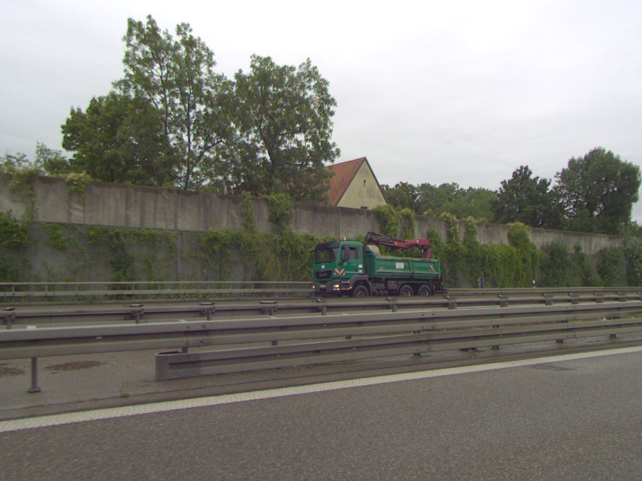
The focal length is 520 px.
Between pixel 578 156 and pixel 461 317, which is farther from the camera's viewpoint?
pixel 578 156

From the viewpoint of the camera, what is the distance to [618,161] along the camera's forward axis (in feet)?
237

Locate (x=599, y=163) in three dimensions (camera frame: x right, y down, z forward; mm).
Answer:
(34090, -8984, 67717)

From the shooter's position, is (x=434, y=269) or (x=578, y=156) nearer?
(x=434, y=269)

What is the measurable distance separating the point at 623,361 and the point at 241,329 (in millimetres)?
6012

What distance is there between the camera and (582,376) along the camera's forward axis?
7286 millimetres

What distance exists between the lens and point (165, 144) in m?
30.4

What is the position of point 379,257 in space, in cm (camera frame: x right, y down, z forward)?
(300, 91, 2769)

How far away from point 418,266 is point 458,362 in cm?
2159

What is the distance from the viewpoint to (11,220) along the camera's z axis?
2303 cm

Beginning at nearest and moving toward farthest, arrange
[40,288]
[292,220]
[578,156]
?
1. [40,288]
2. [292,220]
3. [578,156]

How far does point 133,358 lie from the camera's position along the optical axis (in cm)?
741

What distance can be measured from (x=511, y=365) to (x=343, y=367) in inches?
96.7

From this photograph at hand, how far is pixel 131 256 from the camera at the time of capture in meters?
26.8

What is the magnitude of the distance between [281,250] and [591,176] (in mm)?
53271

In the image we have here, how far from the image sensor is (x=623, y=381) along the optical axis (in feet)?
23.2

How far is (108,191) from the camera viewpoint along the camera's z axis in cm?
2692

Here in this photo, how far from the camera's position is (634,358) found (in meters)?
8.71

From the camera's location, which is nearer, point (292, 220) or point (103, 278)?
point (103, 278)

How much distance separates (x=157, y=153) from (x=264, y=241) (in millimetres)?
8178

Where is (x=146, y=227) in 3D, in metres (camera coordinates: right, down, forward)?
(-9.41, -0.67, 27.35)

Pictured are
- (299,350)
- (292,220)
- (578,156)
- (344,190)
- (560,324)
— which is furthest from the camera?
(578,156)

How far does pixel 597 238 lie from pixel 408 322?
6082 centimetres
